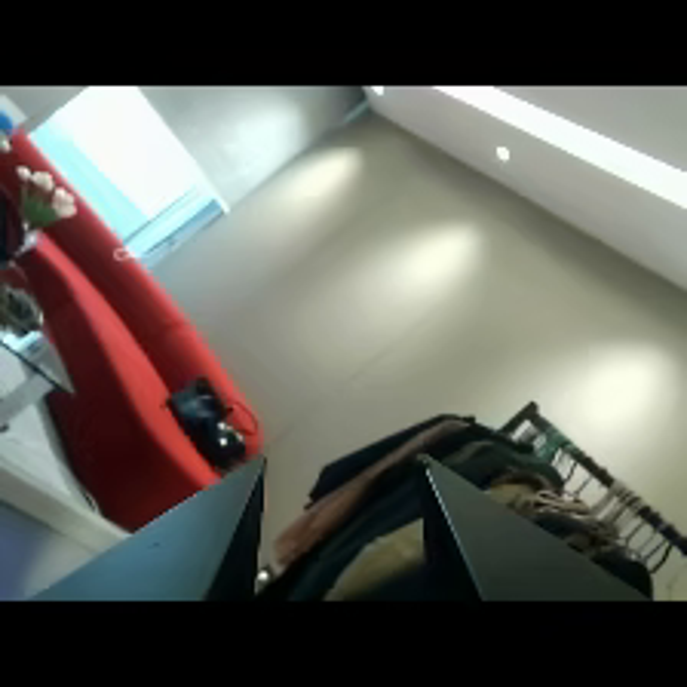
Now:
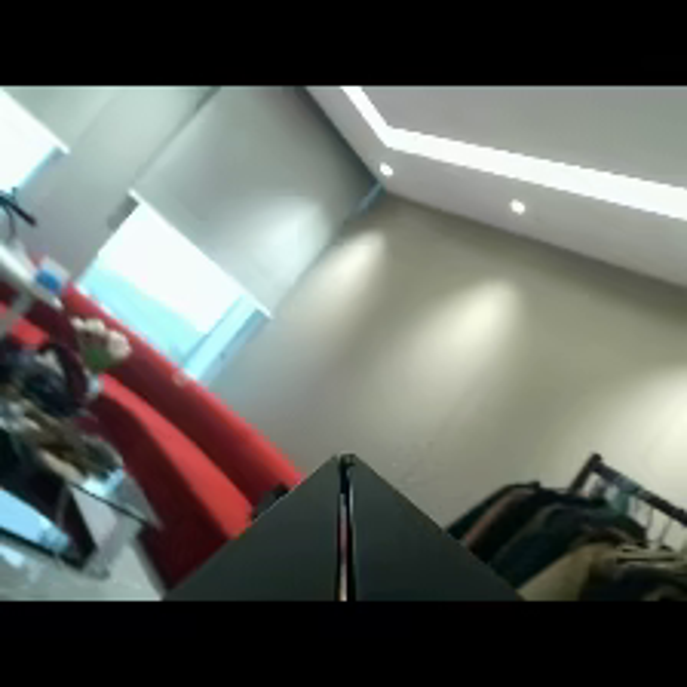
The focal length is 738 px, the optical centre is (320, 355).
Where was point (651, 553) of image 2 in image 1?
[567, 503]
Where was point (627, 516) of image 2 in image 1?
[550, 466]
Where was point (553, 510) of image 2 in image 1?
[482, 446]
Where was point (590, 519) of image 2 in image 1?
[516, 462]
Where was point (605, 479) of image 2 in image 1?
[537, 428]
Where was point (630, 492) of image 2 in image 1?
[558, 444]
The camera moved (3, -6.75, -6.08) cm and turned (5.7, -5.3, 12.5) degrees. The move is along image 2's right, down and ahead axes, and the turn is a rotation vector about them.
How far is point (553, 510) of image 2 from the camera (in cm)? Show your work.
Match in image 1: (482, 446)
Lens distortion: small
Corrected for the turn = (482, 446) rotated by (-5.7, 5.3, -12.5) degrees = (583, 478)
Parallax in y = 478 − 510 = -32 px
Pixels from centre = 478 − 355 = 123 px
Depth = (focal length × move down − pixels from centre × move ahead) / parallax = (738 × (-6.75) − 123 × (-6.08)) / (-32) = (-4981.5 − (-747.84)) / (-32) = -4233.66 / (-32) = 132.3 cm
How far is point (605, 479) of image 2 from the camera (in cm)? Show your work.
Match in image 1: (537, 428)
Lens distortion: small
Corrected for the turn = (537, 428) rotated by (-5.7, 5.3, -12.5) degrees = (636, 447)
Parallax in y = 447 − 479 = -32 px
Pixels from centre = 447 − 355 = 92 px
Depth = (focal length × move down − pixels from centre × move ahead) / parallax = (738 × (-6.75) − 92 × (-6.08)) / (-32) = (-4981.5 − (-559.36)) / (-32) = -4422.14 / (-32) = 138.2 cm
